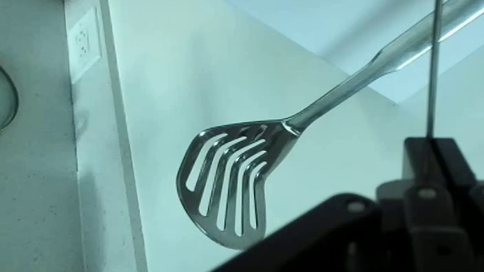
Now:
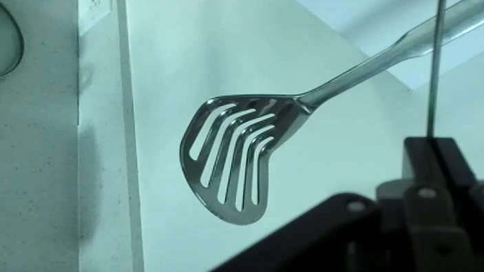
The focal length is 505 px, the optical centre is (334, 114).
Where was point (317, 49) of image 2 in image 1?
[303, 74]
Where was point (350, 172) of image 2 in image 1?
[346, 189]
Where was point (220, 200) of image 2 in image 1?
[220, 227]
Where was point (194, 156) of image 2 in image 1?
[191, 187]
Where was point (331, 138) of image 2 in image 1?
[324, 159]
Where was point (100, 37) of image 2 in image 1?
[92, 83]
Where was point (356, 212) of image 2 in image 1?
on the gripper
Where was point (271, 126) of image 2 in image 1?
[263, 151]
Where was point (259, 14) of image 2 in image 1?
[245, 45]
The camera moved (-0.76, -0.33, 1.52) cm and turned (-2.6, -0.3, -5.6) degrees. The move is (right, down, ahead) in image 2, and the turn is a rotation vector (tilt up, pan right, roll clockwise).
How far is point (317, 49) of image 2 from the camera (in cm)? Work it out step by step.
Match in image 1: (303, 74)
Lens distortion: small
Corrected for the turn = (303, 74) rotated by (2.6, 0.3, 5.6) degrees = (311, 48)
Shift in x = 311 - 317 = -6 px, too small to triangulate
Estimated depth ~ 57.8 cm
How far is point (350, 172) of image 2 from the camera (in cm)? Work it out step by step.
Match in image 1: (346, 189)
Lens distortion: small
Corrected for the turn = (346, 189) rotated by (2.6, 0.3, 5.6) degrees = (342, 167)
Shift in x = 342 - 350 = -8 px, too small to triangulate
Estimated depth ~ 50.1 cm
